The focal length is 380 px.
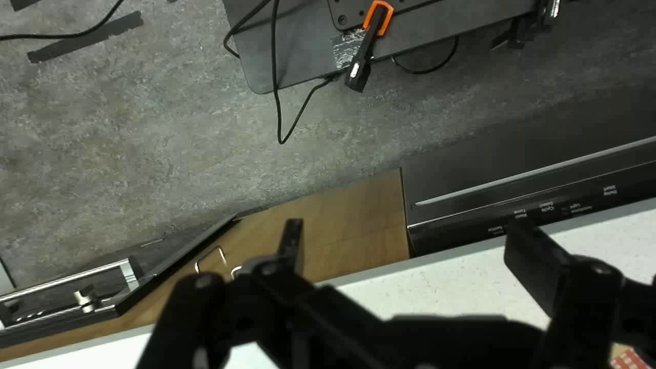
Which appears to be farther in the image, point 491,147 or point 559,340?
point 491,147

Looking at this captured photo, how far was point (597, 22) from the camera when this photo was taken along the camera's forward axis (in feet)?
3.578

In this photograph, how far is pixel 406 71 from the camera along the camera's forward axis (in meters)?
1.214

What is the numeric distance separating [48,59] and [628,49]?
1960mm

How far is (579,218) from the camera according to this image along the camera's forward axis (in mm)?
430

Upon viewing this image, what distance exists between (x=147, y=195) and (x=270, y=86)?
1.178m

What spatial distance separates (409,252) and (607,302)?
17.02 inches

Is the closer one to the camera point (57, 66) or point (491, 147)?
point (491, 147)

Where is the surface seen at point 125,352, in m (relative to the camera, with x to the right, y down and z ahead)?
(-0.297, 0.244, 0.548)

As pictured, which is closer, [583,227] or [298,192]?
[583,227]

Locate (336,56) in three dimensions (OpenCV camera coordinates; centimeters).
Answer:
(1.0, -17.2, 50.2)

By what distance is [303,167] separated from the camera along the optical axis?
1.356m

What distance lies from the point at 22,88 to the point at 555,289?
6.245ft

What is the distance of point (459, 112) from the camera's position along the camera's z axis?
1213mm

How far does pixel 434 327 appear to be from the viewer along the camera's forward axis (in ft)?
0.305

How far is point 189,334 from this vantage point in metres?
0.089

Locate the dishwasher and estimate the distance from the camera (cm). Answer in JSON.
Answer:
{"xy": [533, 149], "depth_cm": 70.2}

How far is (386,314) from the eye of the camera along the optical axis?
472 millimetres
